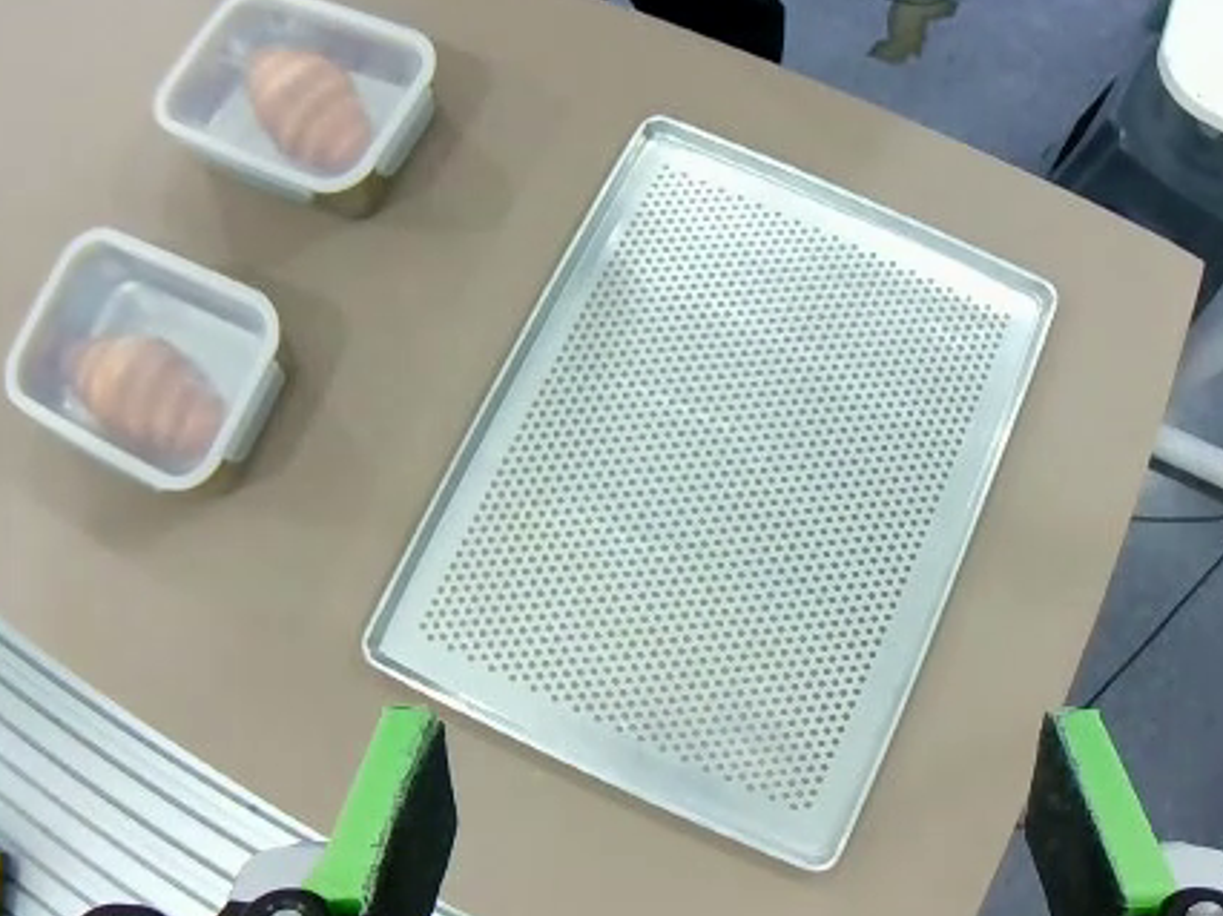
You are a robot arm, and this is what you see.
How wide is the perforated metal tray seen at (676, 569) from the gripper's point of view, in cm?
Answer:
Something like 30.8 cm.
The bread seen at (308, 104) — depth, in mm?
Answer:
Estimated at 691 mm.
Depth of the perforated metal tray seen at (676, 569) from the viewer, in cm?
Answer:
61.7 cm from the camera.
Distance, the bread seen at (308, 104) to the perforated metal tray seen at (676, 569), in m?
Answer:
0.433 m
